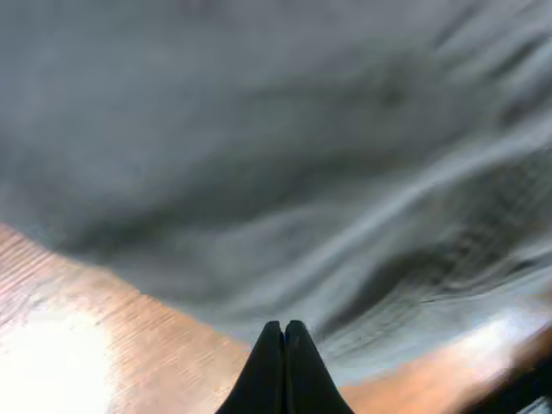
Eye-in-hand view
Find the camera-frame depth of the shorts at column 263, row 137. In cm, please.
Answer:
13.9 centimetres.
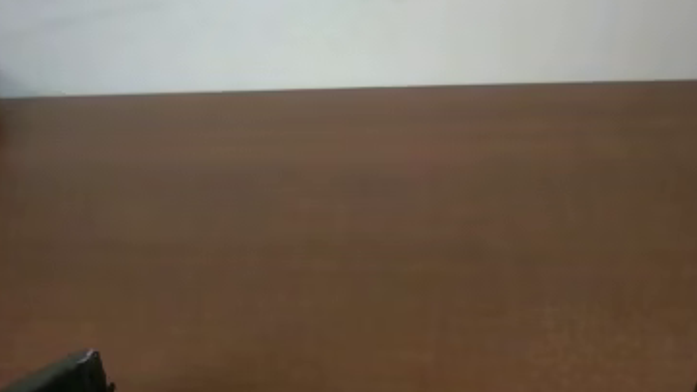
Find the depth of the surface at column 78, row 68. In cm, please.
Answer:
69.4 centimetres.
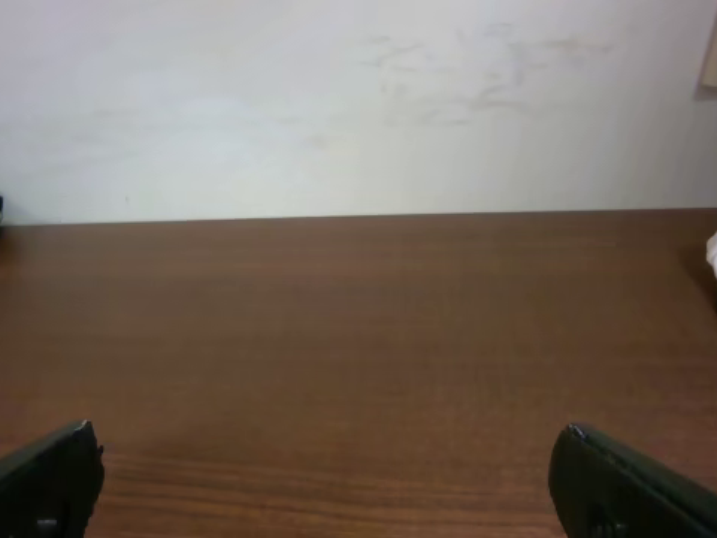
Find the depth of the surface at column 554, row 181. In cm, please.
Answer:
61.8 centimetres.
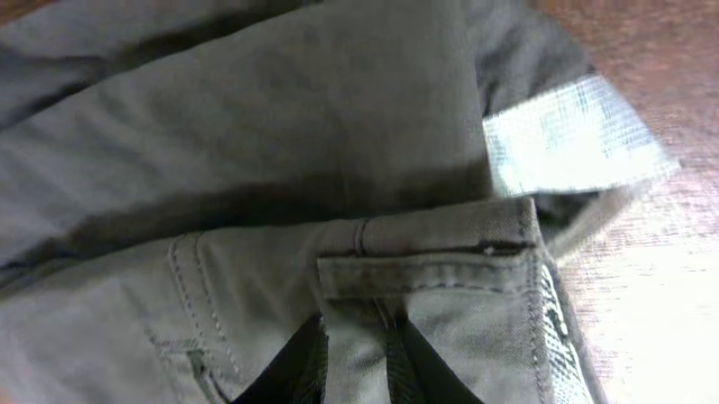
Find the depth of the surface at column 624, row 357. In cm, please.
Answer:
12.9 centimetres.
